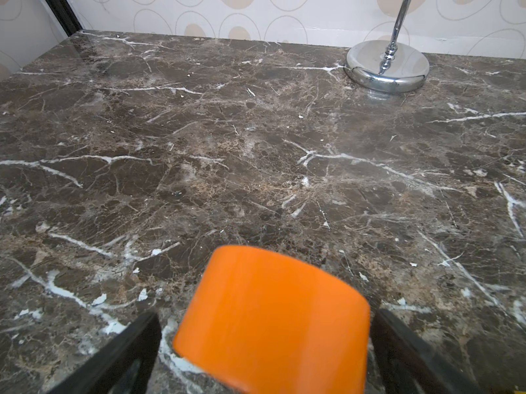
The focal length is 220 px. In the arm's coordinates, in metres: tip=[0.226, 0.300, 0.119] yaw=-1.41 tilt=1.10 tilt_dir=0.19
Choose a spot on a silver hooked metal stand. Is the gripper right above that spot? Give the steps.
Silver hooked metal stand: at (387, 68)
Going straight down, the gripper lands at: (268, 322)
Error right in the image ≈ 0.202 m
Error up in the image ≈ 0.381 m
Image right, in the arm's axes = (cos(yaw), sin(yaw)) = (cos(-1.41), sin(-1.41)) = (0.160, -0.987)
Image up, in the arm's axes = (-sin(yaw), cos(yaw)) = (0.987, 0.160)
Move = error right * image right + error up * image up = 0.202 * (0.160, -0.987) + 0.381 * (0.987, 0.160) = (0.408, -0.138) m
Target = tip + move = (0.226, 0.300) + (0.408, -0.138) = (0.634, 0.162) m
Length of the move = sqrt(0.408^2 + (-0.138)^2) = 0.431 m
Lined up (within 0.02 m)? 0.431 >= 0.02, so no
